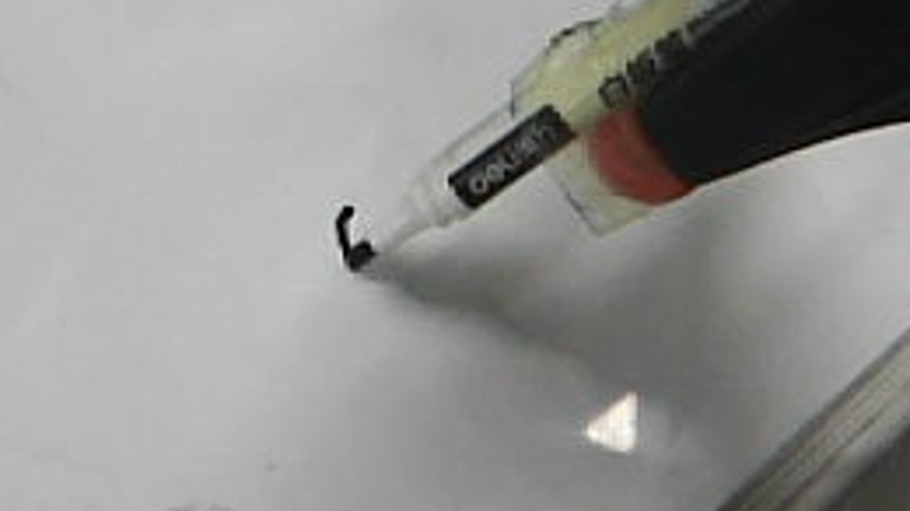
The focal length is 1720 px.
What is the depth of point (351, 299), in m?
0.37
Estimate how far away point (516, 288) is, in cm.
40.3
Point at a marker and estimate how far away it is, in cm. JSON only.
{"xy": [603, 64], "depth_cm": 35.0}
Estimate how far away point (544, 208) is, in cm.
41.9
